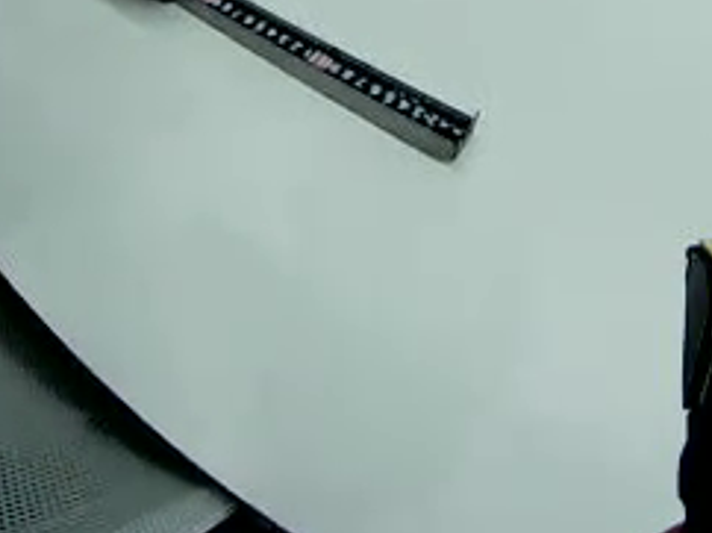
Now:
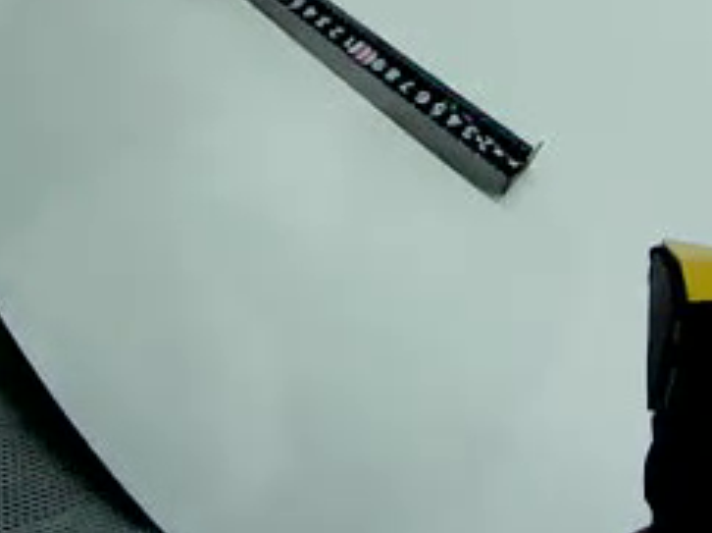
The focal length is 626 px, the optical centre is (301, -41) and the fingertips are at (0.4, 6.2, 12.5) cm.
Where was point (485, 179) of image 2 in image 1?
[436, 150]
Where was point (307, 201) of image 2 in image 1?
[291, 187]
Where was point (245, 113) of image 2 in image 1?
[222, 125]
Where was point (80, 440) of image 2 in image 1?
[132, 413]
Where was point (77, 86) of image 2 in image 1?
[79, 119]
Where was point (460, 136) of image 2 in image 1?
[411, 117]
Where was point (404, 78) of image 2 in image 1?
[358, 76]
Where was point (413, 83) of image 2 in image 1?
[366, 79]
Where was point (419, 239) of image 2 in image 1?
[389, 206]
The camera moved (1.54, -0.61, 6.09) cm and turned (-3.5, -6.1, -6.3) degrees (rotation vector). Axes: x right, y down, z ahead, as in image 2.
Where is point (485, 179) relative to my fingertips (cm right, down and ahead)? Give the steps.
Same point in image 1: (436, 150)
Lens distortion: too large to triangulate
Estimated depth ≈ 27.0 cm
Right of the camera ≈ 8.6 cm
Down from the camera ≈ 10.3 cm
Offset = (right, down, depth) − fingertips = (8.6, 10.3, 27.0) − (0.4, 6.2, 12.5) = (8.2, 4.1, 14.5) cm
Between the fingers? no
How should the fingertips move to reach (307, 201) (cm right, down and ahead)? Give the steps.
Same point in image 1: (291, 187)
Lens distortion: small
Without the rotation = (291, 187) rotated by (3.5, 6.1, 6.3) degrees = (335, 146)
Shift in y = 146 − 201 = -55 px
Pixels from centre = 146 − (-41) = 187 px
Depth = (focal length × move down − pixels from centre × move ahead) / shift = (626 × (-0.61) − 187 × 6.09) / (-55) = (-381.86 − 1138.83) / (-55) = -1520.69 / (-55) = 27.6 cm
Right of the camera ≈ 0.3 cm
Down from the camera ≈ 11.3 cm
Offset = (right, down, depth) − fingertips = (0.3, 11.3, 27.6) − (0.4, 6.2, 12.5) = (-0.1, 5.1, 15.1) cm
Between the fingers? no
